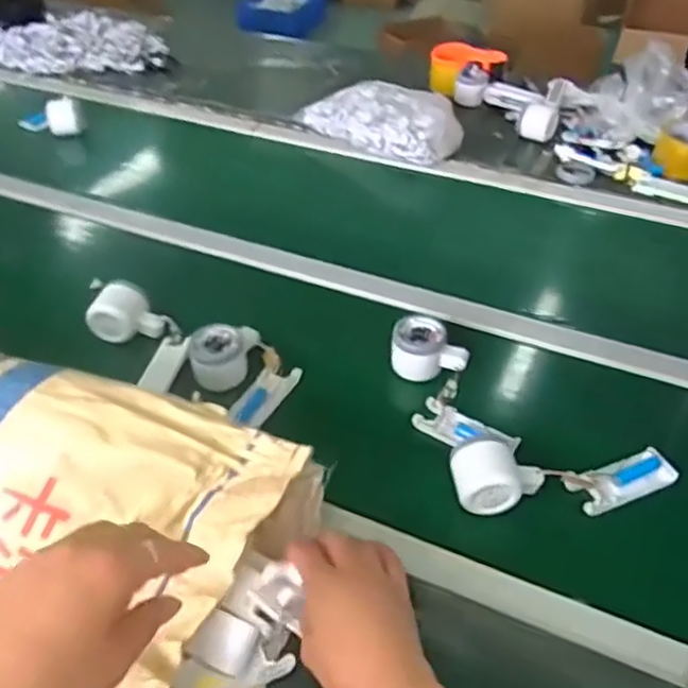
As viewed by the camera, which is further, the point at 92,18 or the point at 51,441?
the point at 92,18

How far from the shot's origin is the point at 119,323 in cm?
83.2

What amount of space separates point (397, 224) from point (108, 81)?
0.793m

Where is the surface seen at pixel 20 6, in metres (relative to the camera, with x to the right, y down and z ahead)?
(-0.955, -0.996, 2.050)

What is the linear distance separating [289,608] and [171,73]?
1377mm

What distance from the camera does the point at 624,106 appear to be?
126.2cm

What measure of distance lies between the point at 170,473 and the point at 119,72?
4.367ft

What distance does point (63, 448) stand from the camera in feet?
1.749

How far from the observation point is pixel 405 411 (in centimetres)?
75.1

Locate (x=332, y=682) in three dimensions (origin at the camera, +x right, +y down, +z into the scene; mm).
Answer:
(-7, 225, 461)

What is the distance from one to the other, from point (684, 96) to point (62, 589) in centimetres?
133.7

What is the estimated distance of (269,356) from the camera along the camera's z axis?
793 millimetres

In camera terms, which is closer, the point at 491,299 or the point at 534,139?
the point at 534,139

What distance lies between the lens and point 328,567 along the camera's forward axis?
0.516 m

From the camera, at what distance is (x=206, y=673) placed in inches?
20.65

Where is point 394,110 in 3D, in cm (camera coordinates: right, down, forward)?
(8.9, -41.2, 122.7)

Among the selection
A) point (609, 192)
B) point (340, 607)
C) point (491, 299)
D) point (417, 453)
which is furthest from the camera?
point (491, 299)

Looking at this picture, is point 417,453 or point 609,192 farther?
point 609,192

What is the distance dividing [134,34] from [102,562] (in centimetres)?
164.7

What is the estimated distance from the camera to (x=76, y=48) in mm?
1612

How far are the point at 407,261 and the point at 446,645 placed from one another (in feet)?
4.571

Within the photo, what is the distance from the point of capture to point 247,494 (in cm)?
54.1

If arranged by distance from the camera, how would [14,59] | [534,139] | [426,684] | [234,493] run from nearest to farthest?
[426,684] → [234,493] → [534,139] → [14,59]
